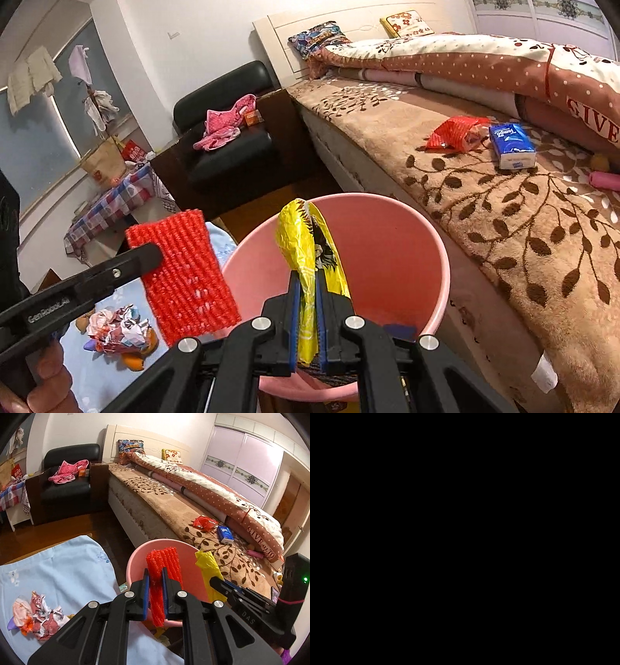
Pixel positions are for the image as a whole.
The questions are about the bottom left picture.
**Tell me if the pink bin at (135, 554) is nearer to the camera than 10 cm. Reply YES or NO.**
NO.

**Please report the distance between the lens and the black armchair at (66, 484). Answer in centimetres. Reply in plain English.**
I'd say 83.0 cm.

**What depth does the camera see the yellow wrapper at (208, 568) at (centimetres)? Reply in plain English.**
About 17.8 cm.

